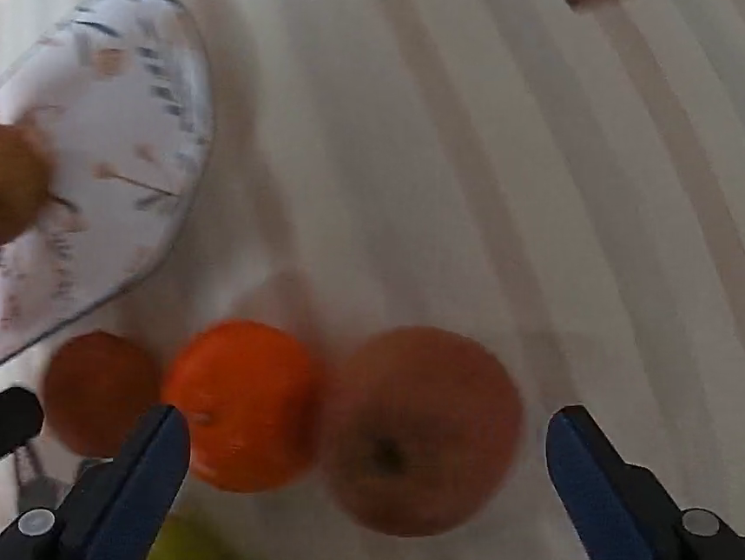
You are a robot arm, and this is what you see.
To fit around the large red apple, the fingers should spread 6 centimetres.
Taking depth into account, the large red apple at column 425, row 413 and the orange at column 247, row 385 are 6 centimetres apart.
